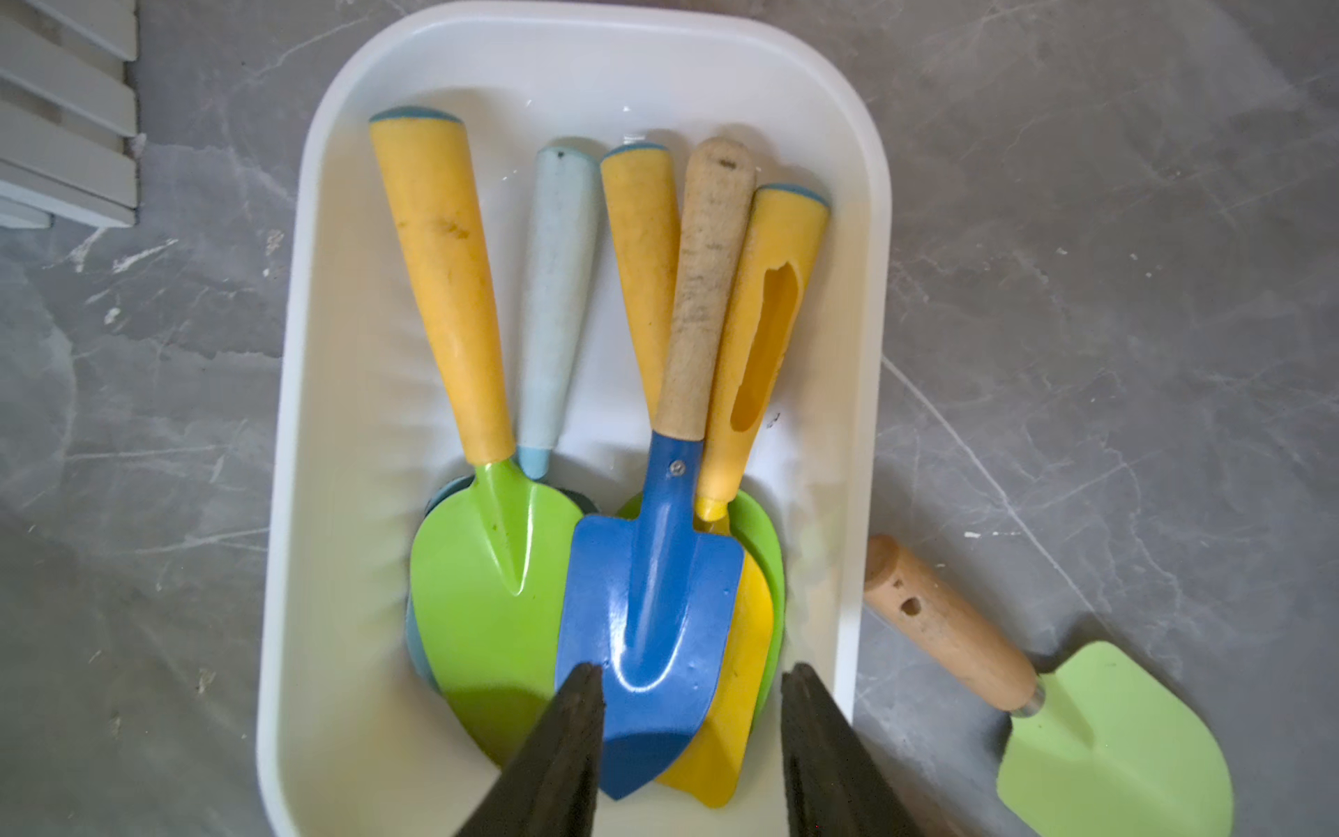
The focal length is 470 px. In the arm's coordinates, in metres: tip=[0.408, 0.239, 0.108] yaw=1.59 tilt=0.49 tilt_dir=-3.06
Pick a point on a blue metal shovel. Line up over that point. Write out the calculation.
Blue metal shovel: pixel (653, 577)
Going straight down, the gripper lands at: (686, 578)
Error right in the picture ≈ -0.012 m
Error up in the picture ≈ 0.001 m
Picture right, in the arm's axes = (cos(yaw), sin(yaw)) = (cos(1.59), sin(1.59)) = (-0.019, 1.000)
Picture up, in the arm's axes = (-sin(yaw), cos(yaw)) = (-1.000, -0.019)
Move = error right × picture right + error up × picture up = -0.012 × (-0.019, 1.000) + 0.001 × (-1.000, -0.019) = (-0.001, -0.012) m
Goal = tip + move = (0.408, 0.239) + (-0.001, -0.012) = (0.407, 0.227) m
Length of the move = √((-0.001)² + (-0.012)²) = 0.012 m
Lined up already (within 0.02 m)? 0.012 < 0.02, so yes
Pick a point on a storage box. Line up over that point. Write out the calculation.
Storage box: pixel (369, 759)
Going straight down, the gripper lands at: (686, 578)
Error right in the picture ≈ -0.102 m
Error up in the picture ≈ -0.051 m
Picture right, in the arm's axes = (cos(yaw), sin(yaw)) = (cos(1.59), sin(1.59)) = (-0.019, 1.000)
Picture up, in the arm's axes = (-sin(yaw), cos(yaw)) = (-1.000, -0.019)
Move = error right × picture right + error up × picture up = -0.102 × (-0.019, 1.000) + (-0.051) × (-1.000, -0.019) = (0.053, -0.101) m
Goal = tip + move = (0.408, 0.239) + (0.053, -0.101) = (0.461, 0.138) m
Length of the move = √(0.053² + (-0.101)²) = 0.114 m
Lined up already (within 0.02 m)? 0.114 ≥ 0.02, so no
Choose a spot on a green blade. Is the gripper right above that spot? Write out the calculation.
Green blade: pixel (1113, 765)
Going straight down, the gripper lands at: (686, 578)
Error right in the picture ≈ 0.174 m
Error up in the picture ≈ -0.076 m
Picture right, in the arm's axes = (cos(yaw), sin(yaw)) = (cos(1.59), sin(1.59)) = (-0.019, 1.000)
Picture up, in the arm's axes = (-sin(yaw), cos(yaw)) = (-1.000, -0.019)
Move = error right × picture right + error up × picture up = 0.174 × (-0.019, 1.000) + (-0.076) × (-1.000, -0.019) = (0.073, 0.175) m
Goal = tip + move = (0.408, 0.239) + (0.073, 0.175) = (0.481, 0.414) m
Length of the move = √(0.073² + 0.175²) = 0.190 m
Lined up (within 0.02 m)? 0.190 ≥ 0.02, so no
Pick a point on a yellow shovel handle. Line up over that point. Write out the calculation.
Yellow shovel handle: pixel (420, 141)
Going straight down, the gripper lands at: (686, 578)
Error right in the picture ≈ -0.076 m
Error up in the picture ≈ 0.123 m
Picture right, in the arm's axes = (cos(yaw), sin(yaw)) = (cos(1.59), sin(1.59)) = (-0.019, 1.000)
Picture up, in the arm's axes = (-sin(yaw), cos(yaw)) = (-1.000, -0.019)
Move = error right × picture right + error up × picture up = -0.076 × (-0.019, 1.000) + 0.123 × (-1.000, -0.019) = (-0.122, -0.078) m
Goal = tip + move = (0.408, 0.239) + (-0.122, -0.078) = (0.286, 0.161) m
Length of the move = √((-0.122)² + (-0.078)²) = 0.145 m
Lined up already (within 0.02 m)? 0.145 ≥ 0.02, so no
